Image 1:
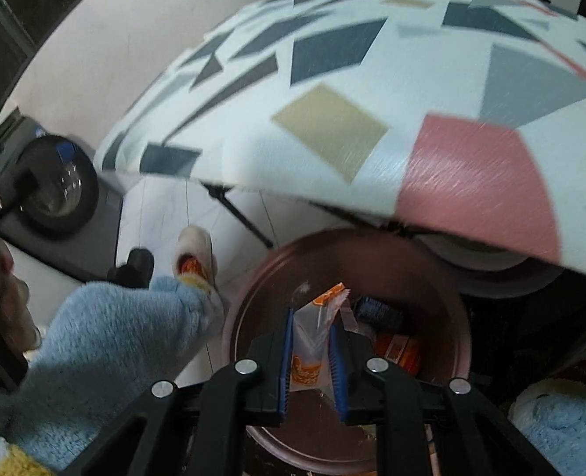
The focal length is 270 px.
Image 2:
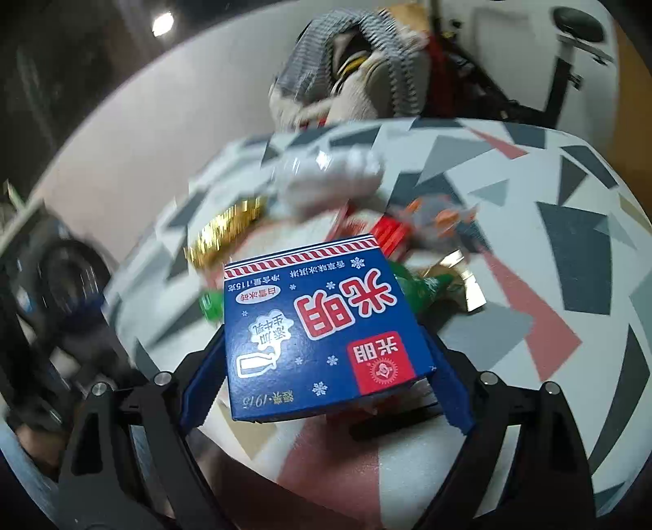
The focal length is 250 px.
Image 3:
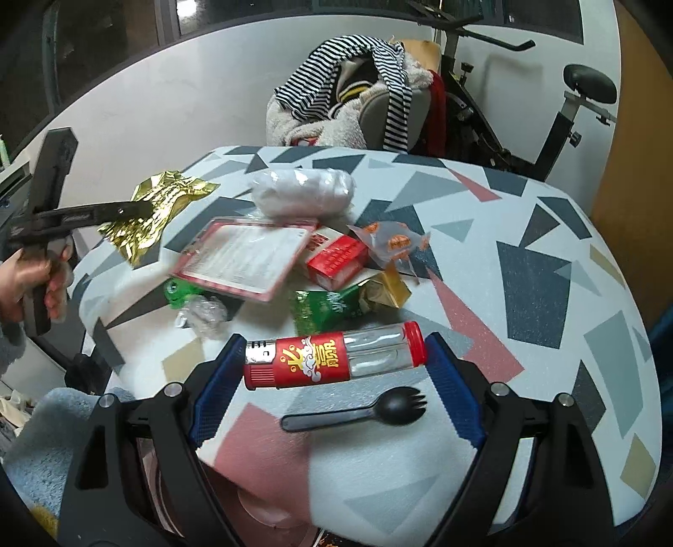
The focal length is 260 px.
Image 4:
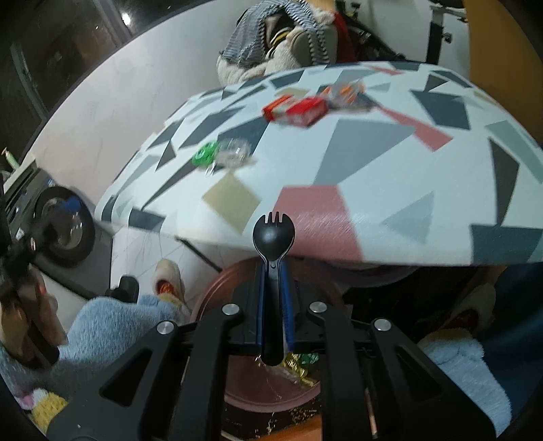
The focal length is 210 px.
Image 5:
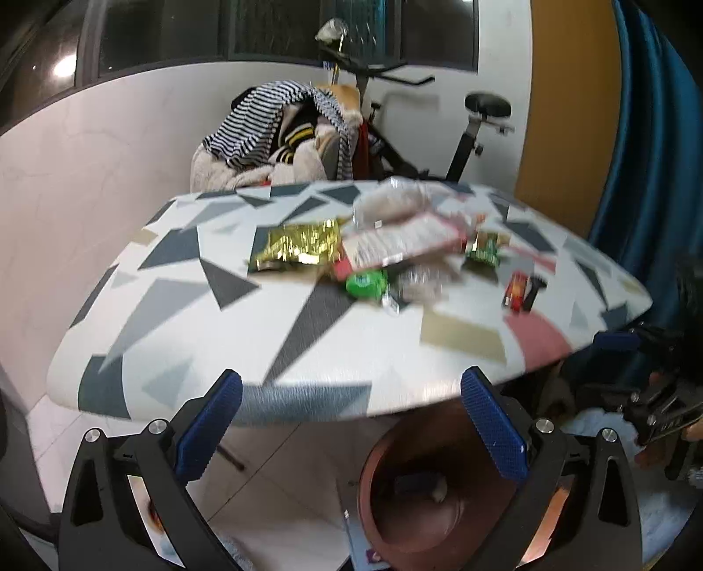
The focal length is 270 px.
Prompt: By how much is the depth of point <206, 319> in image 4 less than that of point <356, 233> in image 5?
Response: 26.2 centimeters

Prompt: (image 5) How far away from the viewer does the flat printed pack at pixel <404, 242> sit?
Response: 31.1 centimeters

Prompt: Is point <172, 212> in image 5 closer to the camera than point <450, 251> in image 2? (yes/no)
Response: no

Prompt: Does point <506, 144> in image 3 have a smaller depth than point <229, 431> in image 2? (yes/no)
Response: no

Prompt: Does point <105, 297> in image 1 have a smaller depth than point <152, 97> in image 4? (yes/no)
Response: yes

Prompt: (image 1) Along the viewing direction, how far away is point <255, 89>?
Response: 21.5 centimeters

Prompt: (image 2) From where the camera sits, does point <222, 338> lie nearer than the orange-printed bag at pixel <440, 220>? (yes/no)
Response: yes

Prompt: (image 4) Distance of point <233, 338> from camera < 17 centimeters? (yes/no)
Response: yes

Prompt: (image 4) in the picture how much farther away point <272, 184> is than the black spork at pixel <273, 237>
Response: 8.3 centimeters

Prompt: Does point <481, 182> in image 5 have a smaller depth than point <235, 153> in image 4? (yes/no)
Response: no

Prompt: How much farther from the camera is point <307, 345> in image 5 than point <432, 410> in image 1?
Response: 16.9 centimeters

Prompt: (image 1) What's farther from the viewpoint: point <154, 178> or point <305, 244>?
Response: point <154, 178>

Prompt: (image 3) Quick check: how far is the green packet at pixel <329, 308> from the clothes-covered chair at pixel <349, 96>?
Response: 72.5 centimeters

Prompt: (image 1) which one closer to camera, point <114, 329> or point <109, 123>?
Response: point <114, 329>

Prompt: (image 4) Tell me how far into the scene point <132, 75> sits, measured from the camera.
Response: 76.6 centimeters

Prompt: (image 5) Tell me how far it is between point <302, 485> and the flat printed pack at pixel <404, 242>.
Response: 57.2 centimeters

